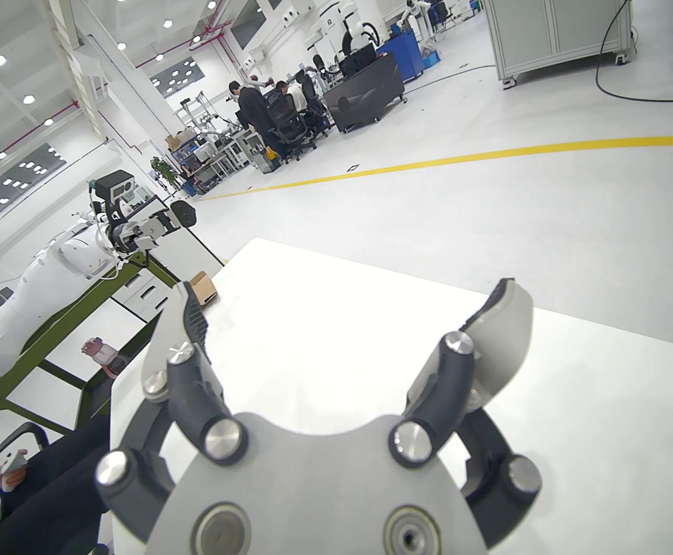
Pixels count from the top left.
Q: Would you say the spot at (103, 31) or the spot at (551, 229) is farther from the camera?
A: spot at (103, 31)
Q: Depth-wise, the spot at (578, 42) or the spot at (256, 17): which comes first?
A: spot at (578, 42)
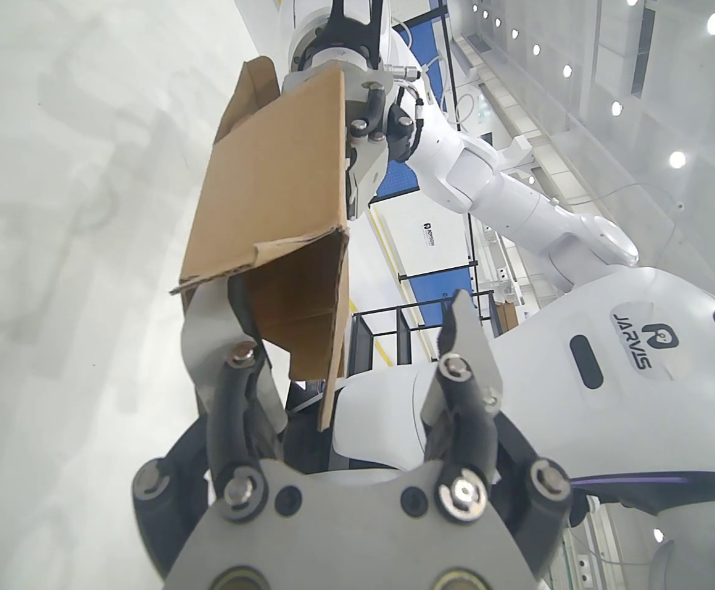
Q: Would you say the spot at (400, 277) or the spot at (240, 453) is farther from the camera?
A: spot at (400, 277)
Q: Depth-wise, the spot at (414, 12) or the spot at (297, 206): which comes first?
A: spot at (297, 206)
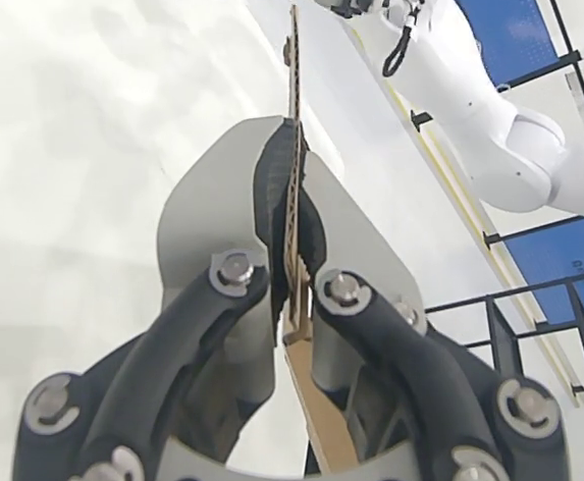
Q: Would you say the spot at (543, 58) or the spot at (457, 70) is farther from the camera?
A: spot at (543, 58)
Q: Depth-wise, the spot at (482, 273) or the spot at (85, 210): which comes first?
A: spot at (85, 210)
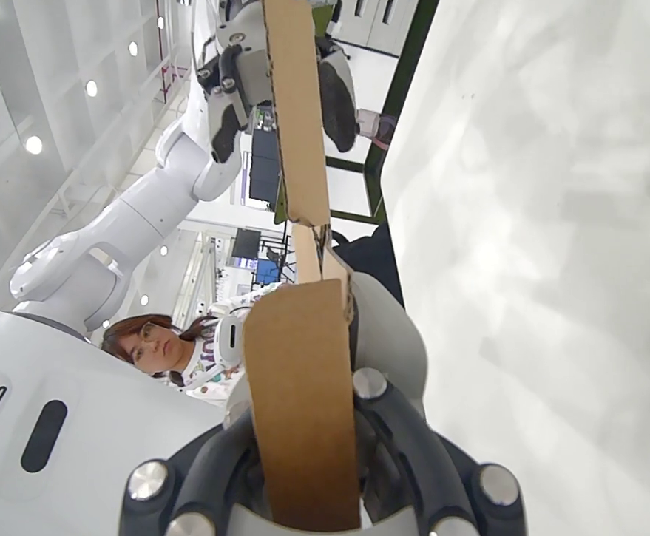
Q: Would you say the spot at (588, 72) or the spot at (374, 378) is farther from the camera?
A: spot at (588, 72)
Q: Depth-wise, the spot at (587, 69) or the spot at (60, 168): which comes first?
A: spot at (587, 69)
